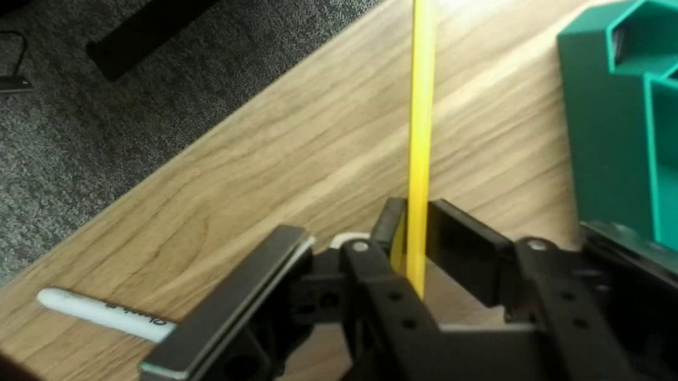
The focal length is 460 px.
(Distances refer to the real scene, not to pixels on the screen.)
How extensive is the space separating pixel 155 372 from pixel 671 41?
7.14 inches

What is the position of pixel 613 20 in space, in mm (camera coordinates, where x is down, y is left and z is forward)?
(-59, -95, 156)

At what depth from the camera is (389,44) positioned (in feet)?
0.665

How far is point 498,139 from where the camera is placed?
21.2cm

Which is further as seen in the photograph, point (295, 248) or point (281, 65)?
point (281, 65)

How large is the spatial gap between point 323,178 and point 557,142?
0.111 meters

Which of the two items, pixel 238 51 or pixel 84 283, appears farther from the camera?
pixel 238 51

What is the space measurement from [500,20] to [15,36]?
111.6cm

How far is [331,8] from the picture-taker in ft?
2.987

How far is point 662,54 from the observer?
158 millimetres

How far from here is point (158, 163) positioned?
3.380 ft

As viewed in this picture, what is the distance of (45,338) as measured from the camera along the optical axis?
0.873ft

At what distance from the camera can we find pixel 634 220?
0.544ft

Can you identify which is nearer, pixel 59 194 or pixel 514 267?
pixel 514 267

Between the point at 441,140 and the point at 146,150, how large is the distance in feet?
3.099

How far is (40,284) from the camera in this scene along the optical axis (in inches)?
10.04

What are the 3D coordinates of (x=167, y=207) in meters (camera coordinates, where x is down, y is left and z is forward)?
(0.009, 0.088, 0.236)

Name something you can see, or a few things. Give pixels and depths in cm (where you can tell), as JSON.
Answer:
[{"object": "pencil", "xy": [422, 100]}, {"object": "holder", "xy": [601, 118], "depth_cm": 17.4}]
